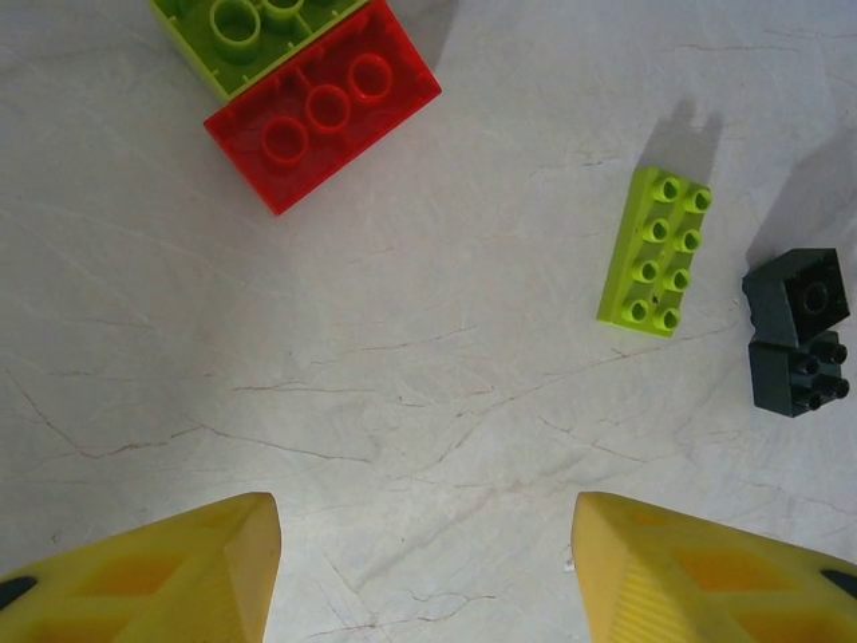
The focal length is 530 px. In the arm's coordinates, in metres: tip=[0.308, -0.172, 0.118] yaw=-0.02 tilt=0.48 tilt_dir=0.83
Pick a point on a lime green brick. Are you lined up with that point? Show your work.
Lime green brick: pixel (659, 240)
Where the gripper would land: (331, 398)
Error right in the image ≈ 0.125 m
Error up in the image ≈ 0.055 m
Image right, in the arm's axes = (cos(yaw), sin(yaw)) = (cos(-0.02), sin(-0.02)) = (1.000, -0.020)
Image up, in the arm's axes = (-sin(yaw), cos(yaw)) = (0.020, 1.000)
Move = error right * image right + error up * image up = 0.125 * (1.000, -0.020) + 0.055 * (0.020, 1.000) = (0.126, 0.052) m
Target = tip + move = (0.308, -0.172) + (0.126, 0.052) = (0.434, -0.120) m
Distance to move = sqrt(0.126^2 + 0.052^2) = 0.136 m
Lined up (within 0.02 m)? 0.136 >= 0.02, so no
